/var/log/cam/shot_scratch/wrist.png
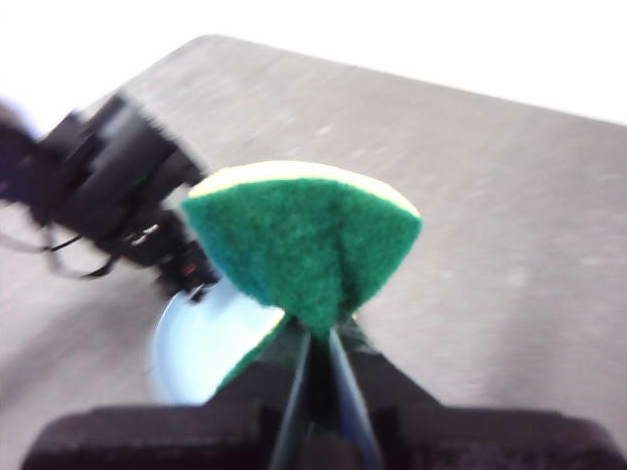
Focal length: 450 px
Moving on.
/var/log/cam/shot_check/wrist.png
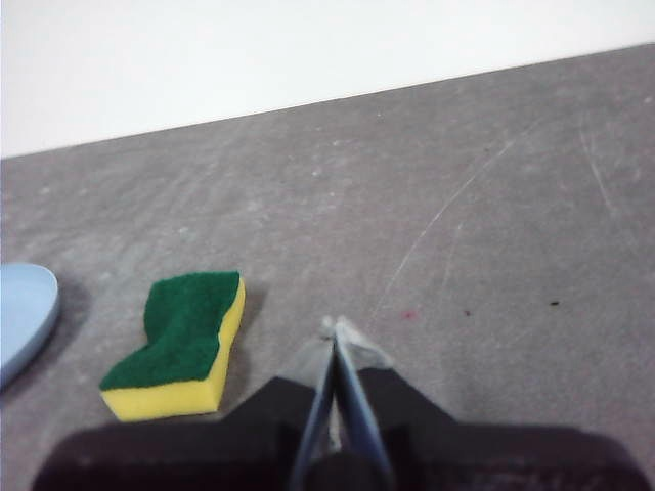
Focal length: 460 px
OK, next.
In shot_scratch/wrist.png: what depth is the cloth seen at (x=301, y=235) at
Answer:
Roughly 0.113 m from the viewpoint.
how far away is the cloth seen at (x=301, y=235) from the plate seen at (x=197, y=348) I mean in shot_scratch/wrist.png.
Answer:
roughly 0.391 m
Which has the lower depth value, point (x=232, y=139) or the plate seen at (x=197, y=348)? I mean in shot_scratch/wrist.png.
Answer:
The plate seen at (x=197, y=348) is nearer.
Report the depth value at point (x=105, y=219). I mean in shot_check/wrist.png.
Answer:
I'd estimate 0.539 m.
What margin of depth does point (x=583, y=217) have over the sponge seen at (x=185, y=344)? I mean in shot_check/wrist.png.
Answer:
By about 0.076 m.
